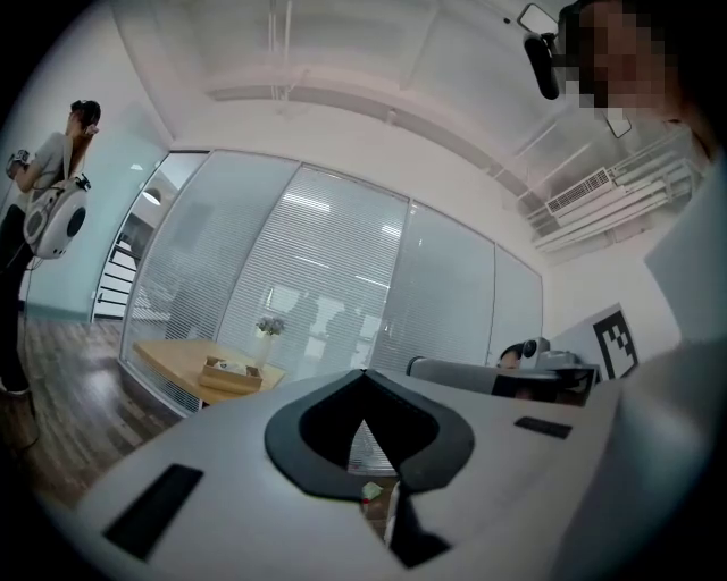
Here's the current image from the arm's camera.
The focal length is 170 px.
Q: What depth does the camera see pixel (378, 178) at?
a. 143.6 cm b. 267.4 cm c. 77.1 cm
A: a
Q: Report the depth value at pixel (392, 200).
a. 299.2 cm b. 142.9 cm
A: b
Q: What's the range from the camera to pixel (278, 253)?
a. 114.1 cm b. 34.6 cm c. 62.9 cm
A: a
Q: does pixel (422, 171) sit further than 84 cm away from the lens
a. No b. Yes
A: b
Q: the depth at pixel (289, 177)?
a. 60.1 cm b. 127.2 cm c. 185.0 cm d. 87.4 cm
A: b
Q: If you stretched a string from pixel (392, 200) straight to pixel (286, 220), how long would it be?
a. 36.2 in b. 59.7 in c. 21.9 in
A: a
